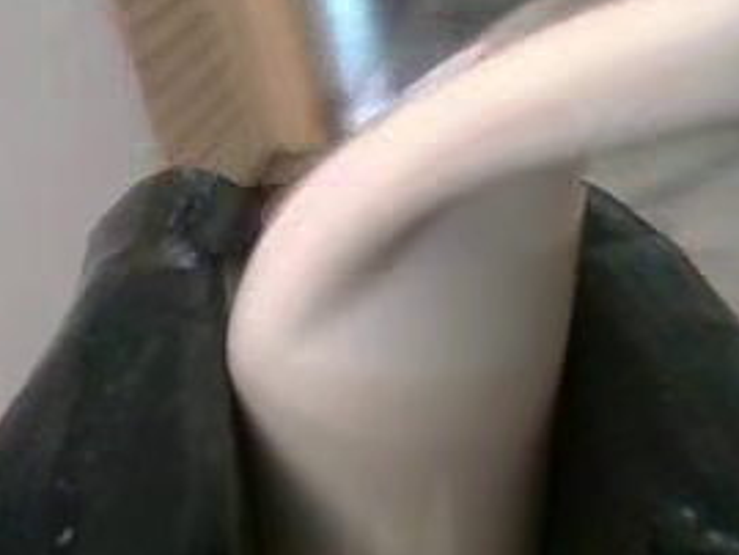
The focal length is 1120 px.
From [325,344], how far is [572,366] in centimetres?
1.9

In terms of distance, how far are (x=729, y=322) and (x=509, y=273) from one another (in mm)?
20

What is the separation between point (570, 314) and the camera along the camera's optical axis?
0.231 ft

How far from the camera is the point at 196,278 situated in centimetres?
6.9

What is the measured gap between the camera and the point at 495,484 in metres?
0.069

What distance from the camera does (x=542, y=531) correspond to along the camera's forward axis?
0.245ft

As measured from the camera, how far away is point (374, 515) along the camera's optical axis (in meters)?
0.068

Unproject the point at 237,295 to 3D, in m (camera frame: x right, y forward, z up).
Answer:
(-0.008, 0.065, -0.001)

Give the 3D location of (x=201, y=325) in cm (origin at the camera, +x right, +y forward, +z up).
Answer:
(-1.0, 6.5, -0.3)

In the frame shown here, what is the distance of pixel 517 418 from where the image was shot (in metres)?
0.067

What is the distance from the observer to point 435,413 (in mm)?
64

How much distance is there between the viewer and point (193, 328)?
6.4cm

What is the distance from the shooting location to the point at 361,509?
0.222ft

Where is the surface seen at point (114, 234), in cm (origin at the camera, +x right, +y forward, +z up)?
(-1.7, 7.3, 0.3)
